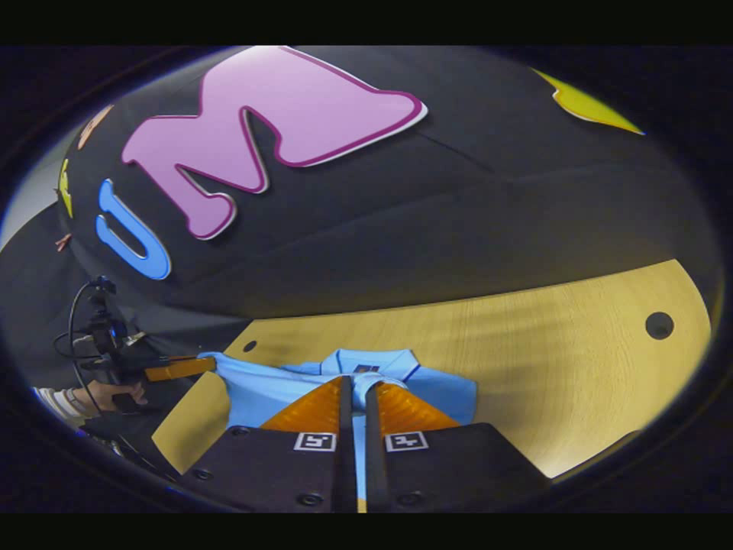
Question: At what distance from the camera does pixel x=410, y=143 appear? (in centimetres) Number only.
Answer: 18.7

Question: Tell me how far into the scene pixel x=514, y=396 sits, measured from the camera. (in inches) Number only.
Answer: 7.6

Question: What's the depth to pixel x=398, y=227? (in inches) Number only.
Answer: 10.9

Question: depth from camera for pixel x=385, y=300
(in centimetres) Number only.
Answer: 41.3

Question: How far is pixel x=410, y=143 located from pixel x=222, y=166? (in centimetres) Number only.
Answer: 22.1

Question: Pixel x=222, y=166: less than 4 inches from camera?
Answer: no

